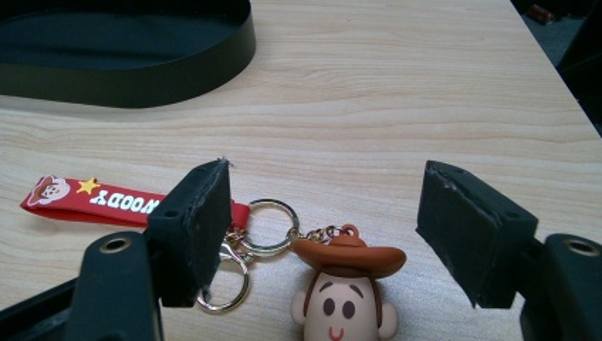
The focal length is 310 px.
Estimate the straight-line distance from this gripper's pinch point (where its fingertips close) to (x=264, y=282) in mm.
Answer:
49

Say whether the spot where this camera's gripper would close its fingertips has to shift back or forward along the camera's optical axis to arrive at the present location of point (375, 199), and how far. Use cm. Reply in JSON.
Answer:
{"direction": "forward", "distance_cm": 4.1}

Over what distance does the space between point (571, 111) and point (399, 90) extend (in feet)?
0.34

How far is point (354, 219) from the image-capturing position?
0.15 m

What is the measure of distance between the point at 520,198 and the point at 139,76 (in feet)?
0.74

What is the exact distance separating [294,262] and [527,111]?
0.577ft

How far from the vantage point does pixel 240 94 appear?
0.717 ft

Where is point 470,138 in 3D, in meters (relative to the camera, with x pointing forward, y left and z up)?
(0.180, -0.100, 0.019)

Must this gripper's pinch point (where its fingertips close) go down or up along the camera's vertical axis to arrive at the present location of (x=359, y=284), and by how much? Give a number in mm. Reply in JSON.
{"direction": "down", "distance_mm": 31}

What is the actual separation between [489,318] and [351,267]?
0.06m

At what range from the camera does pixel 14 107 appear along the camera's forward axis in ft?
0.72

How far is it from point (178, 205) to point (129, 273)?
0.02 meters

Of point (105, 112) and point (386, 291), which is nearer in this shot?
point (386, 291)

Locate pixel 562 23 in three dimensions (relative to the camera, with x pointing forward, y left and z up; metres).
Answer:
(1.532, -1.310, 0.732)

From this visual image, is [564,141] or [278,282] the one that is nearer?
[278,282]

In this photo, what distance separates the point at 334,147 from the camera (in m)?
0.18

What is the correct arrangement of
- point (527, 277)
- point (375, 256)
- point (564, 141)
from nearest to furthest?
1. point (527, 277)
2. point (375, 256)
3. point (564, 141)

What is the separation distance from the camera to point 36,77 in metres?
0.21

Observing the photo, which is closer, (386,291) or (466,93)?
(386,291)

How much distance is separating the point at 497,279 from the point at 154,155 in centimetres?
17.5

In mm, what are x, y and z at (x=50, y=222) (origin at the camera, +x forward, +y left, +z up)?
(153, 125, -26)

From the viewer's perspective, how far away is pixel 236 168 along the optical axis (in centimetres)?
17.2

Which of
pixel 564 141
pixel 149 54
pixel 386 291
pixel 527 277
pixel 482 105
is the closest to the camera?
pixel 527 277

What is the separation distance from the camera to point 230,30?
11.18 inches

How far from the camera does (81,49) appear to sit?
27.0 centimetres

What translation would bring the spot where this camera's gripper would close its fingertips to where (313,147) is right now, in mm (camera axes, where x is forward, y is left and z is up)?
(68, 1, 20)

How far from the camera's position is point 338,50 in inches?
10.05
